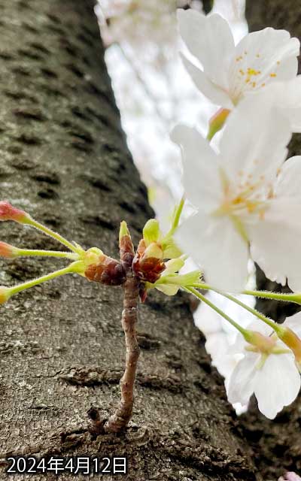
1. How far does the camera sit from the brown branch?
125 millimetres
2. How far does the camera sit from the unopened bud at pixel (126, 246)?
132 millimetres
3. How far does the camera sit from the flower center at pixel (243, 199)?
117 millimetres
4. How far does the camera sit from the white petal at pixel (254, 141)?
116 millimetres
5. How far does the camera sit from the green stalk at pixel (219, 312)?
141 millimetres
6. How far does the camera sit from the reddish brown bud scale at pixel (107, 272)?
128 millimetres
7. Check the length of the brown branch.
28 millimetres
